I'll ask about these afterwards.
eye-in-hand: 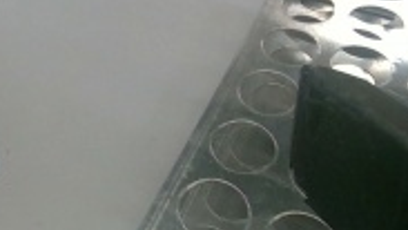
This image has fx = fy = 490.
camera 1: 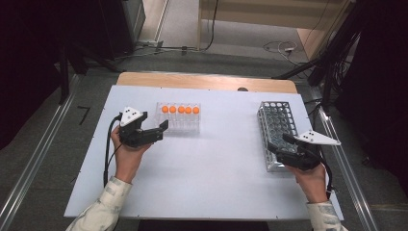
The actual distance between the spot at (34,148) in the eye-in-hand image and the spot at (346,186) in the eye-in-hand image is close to 6.9 inches.
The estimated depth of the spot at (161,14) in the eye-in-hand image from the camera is 11.6 inches.
